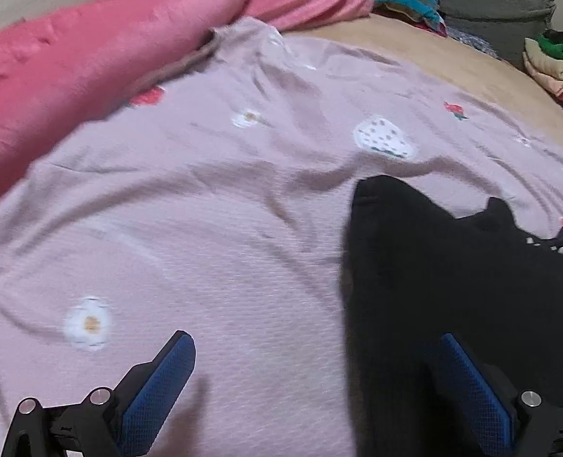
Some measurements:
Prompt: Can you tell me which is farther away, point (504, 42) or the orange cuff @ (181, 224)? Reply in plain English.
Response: I can't tell, because I don't see any orange cuff.

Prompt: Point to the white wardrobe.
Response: I can't find the white wardrobe in this picture.

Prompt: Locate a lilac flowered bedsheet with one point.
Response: (217, 216)

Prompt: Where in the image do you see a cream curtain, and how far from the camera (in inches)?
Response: I can't answer that: there isn't a cream curtain in the photo.

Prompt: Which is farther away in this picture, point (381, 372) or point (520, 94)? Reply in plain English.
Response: The farther one is point (520, 94).

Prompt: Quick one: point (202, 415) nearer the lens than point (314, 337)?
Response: Yes

